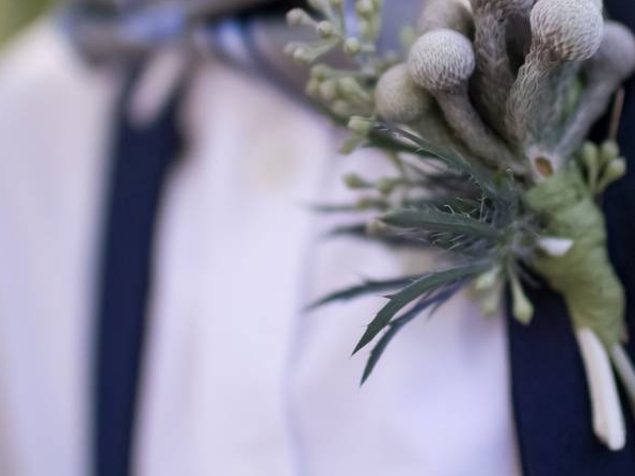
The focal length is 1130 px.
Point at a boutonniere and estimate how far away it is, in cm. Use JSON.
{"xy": [492, 160], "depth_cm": 24.1}
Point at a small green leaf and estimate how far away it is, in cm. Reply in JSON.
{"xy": [413, 295], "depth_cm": 22.3}
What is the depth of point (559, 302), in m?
0.256
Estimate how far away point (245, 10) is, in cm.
33.3
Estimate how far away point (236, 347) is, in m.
0.308
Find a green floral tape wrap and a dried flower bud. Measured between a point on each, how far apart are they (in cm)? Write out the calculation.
Green floral tape wrap: pixel (582, 255), depth ~ 24.5 cm
Dried flower bud: pixel (566, 27), depth ~ 21.2 cm
Difference in the image plane ~ 4.7 cm
Depth difference = 24.5 - 21.2 = 3.3 cm
Total distance = sqrt(difference in the image plane**2 + depth difference**2) = sqrt(4.7**2 + 3.3**2) = 5.7 cm
